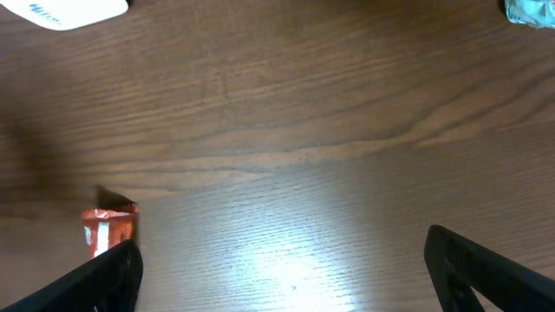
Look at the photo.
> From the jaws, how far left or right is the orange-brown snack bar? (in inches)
6.8 left
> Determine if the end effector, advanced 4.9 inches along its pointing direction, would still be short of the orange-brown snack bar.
Yes.
